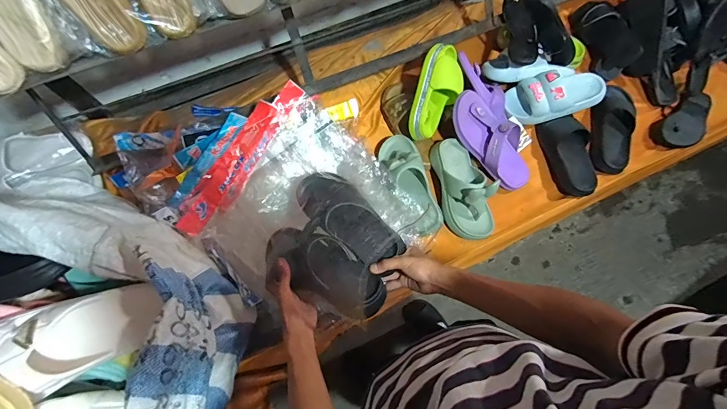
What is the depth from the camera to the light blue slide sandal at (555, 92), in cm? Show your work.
Edges: (505, 109), (603, 79)
Actual size parallel to the image plane: about 25.7 cm
Size in pixels = sqrt((603 - 505)^2 + (109 - 79)^2) = 102 px
Focal length: about 350 px
Depth = focal length * actual size / size in pixels = 350 * 25.7 / 102 = 88.2 cm
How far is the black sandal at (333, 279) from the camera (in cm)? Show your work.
Edges: (264, 254), (386, 292)
Actual size parallel to the image plane: about 21.9 cm
Size in pixels = sqrt((386 - 264)^2 + (292 - 254)^2) = 128 px
Depth = focal length * actual size / size in pixels = 350 * 21.9 / 128 = 59.9 cm
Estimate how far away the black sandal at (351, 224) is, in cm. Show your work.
Edges: (308, 175), (383, 259)
Actual size parallel to the image plane: about 20.5 cm
Size in pixels = sqrt((383 - 308)^2 + (259 - 175)^2) = 113 px
Depth = focal length * actual size / size in pixels = 350 * 20.5 / 113 = 63.5 cm
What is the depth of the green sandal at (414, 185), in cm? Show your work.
Edges: (393, 135), (426, 236)
Actual size parallel to the image plane: about 24.0 cm
Size in pixels = sqrt((426 - 393)^2 + (236 - 135)^2) = 106 px
Depth = focal length * actual size / size in pixels = 350 * 24.0 / 106 = 79.2 cm
